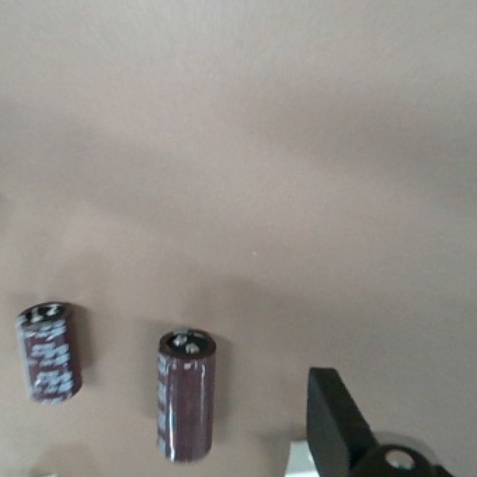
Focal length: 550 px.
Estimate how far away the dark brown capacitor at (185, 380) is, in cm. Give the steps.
True size ~ 6.7 cm
Edge pixels: (184, 461), (187, 330)
Apparent size = sqrt((187 - 184)**2 + (461 - 330)**2) = 131 px
Distance = focal length * true size / apparent size = 550 * 6.7 / 131 = 28.1 cm
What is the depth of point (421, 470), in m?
0.101
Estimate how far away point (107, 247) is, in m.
0.290
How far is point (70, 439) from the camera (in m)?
0.329
